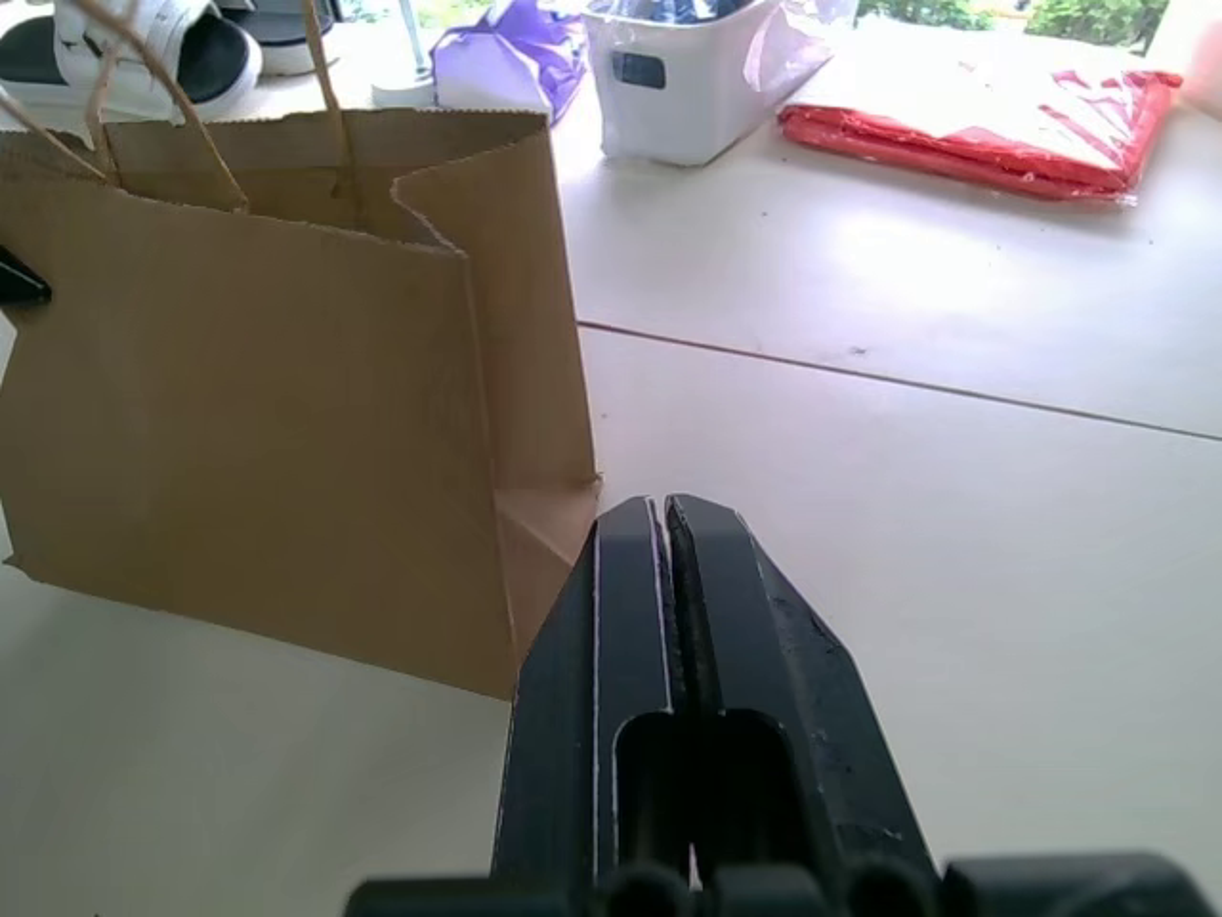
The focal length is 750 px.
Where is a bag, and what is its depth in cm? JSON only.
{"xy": [294, 421], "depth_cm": 19.6}
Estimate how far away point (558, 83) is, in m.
0.541
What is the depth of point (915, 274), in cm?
38.6
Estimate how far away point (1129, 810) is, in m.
0.210
